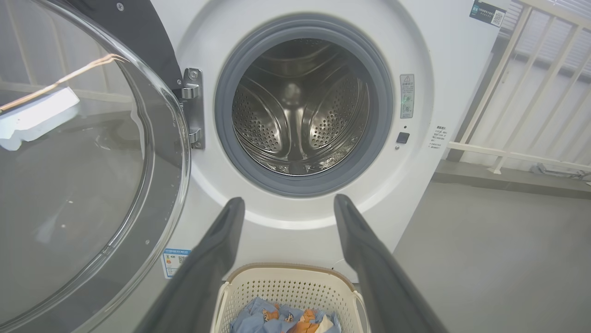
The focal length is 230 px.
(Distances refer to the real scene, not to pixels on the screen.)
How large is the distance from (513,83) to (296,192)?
1.47m

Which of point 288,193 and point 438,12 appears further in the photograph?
point 288,193

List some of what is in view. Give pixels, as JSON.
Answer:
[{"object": "door", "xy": [78, 162]}]

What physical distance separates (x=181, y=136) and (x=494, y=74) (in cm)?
156.7

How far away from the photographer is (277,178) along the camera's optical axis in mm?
509

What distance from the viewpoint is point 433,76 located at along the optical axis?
38.2cm

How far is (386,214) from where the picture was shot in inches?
20.34

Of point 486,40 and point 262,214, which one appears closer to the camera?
point 486,40

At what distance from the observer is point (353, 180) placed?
49.2cm

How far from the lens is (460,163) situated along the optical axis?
147.4 cm

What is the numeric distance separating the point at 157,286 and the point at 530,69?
1891 mm

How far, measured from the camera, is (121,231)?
0.28 metres

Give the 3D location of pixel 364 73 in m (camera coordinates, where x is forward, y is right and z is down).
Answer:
(0.399, 0.124, -0.156)

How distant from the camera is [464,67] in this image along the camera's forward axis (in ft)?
1.25

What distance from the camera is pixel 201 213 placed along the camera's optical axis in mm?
469

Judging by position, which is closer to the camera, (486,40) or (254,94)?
(486,40)

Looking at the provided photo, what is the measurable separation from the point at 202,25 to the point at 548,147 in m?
2.06

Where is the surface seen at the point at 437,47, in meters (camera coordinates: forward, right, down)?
(0.360, 0.232, -0.185)
